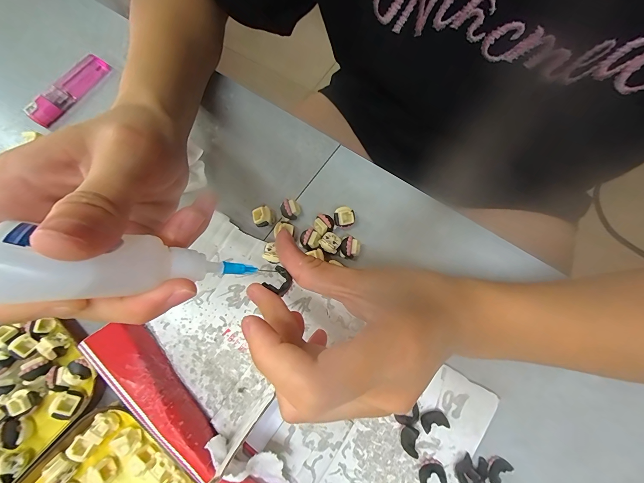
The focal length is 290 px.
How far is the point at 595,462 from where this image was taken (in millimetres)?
181

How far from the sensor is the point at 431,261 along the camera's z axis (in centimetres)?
22.7

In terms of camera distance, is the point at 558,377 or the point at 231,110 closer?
the point at 558,377

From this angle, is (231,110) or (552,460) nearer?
(552,460)

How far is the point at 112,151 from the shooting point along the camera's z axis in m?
0.112

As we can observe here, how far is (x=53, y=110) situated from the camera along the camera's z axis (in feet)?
0.865

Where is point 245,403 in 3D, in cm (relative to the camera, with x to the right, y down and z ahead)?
(-4.9, 10.5, 18.9)

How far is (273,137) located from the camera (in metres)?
0.256

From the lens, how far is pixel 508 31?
0.676 ft

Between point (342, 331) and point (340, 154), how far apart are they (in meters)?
0.147

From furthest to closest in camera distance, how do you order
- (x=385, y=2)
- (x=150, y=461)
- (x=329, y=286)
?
(x=385, y=2) → (x=150, y=461) → (x=329, y=286)

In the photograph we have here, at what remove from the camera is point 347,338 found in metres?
0.203

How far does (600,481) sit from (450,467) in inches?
3.58

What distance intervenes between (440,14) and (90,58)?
31.8 centimetres

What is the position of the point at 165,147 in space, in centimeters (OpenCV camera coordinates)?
(-7.1, -4.2, 13.1)

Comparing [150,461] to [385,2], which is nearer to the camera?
[150,461]

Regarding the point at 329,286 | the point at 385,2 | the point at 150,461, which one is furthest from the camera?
the point at 385,2

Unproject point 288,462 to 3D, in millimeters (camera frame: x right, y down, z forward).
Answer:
(-21, 135, 178)

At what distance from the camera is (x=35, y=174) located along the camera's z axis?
0.359 ft

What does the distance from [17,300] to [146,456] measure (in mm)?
147

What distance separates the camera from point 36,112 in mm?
256

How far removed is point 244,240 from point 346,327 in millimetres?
100

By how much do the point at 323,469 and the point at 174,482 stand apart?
89mm
